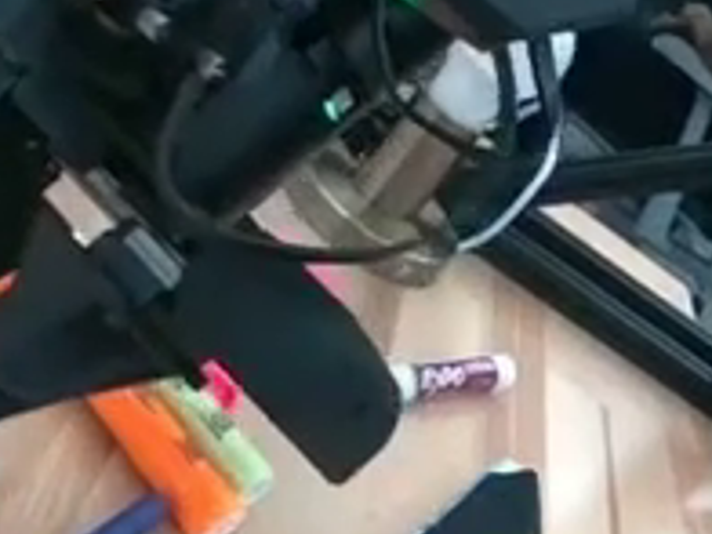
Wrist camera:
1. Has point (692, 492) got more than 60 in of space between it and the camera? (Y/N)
N.
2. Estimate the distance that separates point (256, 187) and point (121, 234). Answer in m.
roughly 0.033 m
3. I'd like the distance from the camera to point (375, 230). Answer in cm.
About 58.6 cm.
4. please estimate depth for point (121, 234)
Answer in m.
Somewhere near 0.281 m.
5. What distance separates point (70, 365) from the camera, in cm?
Looks like 28.9 cm.
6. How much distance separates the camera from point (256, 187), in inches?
Its depth is about 11.4 in.
